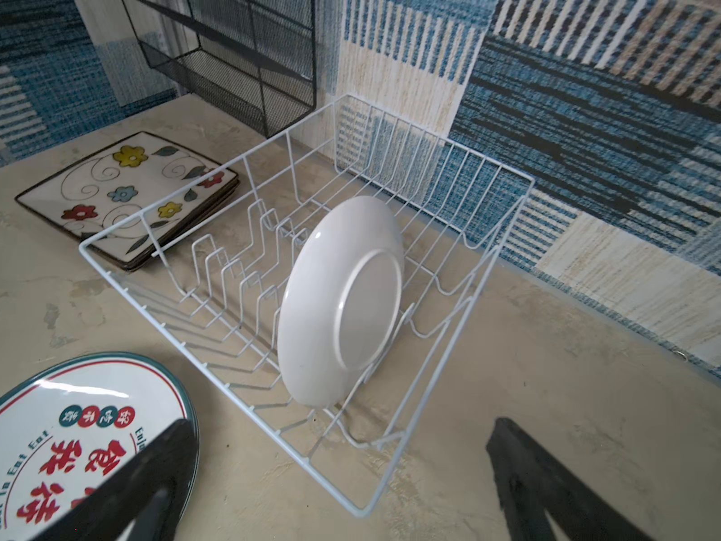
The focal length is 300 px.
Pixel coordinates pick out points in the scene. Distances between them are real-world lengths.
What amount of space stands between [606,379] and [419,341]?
0.798ft

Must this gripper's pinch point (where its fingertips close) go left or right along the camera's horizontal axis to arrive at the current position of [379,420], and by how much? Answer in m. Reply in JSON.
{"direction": "right", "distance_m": 0.026}

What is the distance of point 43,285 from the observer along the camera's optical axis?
0.365m

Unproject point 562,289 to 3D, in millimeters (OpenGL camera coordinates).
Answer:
(326, -28, -513)

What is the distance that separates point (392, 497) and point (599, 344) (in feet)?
1.138

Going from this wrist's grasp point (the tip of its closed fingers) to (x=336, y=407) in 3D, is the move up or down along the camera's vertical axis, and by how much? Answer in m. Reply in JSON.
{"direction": "down", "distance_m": 0.092}

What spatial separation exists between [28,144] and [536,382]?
0.929 meters

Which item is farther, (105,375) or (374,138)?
(374,138)

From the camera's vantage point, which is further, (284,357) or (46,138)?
(46,138)

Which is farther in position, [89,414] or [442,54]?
[442,54]

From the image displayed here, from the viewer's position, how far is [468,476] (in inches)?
12.59

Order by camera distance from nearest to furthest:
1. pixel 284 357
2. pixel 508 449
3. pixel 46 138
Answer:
pixel 508 449, pixel 284 357, pixel 46 138

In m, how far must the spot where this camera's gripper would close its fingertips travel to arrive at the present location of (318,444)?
0.247

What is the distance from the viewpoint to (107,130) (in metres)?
0.563

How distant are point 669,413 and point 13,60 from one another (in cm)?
108.3

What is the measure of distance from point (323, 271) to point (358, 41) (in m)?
0.410

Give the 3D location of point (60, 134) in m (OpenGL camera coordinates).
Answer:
(-0.602, 0.255, -0.571)

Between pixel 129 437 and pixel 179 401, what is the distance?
0.053 m

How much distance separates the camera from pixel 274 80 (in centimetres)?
55.7

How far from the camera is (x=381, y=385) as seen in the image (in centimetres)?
35.9

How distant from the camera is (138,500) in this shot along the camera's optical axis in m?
0.068

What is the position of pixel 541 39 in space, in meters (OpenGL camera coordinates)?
(0.206, 0.248, -0.357)

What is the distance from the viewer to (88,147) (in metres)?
0.525

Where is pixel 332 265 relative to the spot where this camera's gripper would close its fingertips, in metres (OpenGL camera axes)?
(-0.015, 0.053, -0.135)

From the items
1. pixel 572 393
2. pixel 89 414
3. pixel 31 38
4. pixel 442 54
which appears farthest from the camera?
pixel 31 38

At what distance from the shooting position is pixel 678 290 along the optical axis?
42.6cm

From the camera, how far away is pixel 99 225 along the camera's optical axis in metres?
0.384
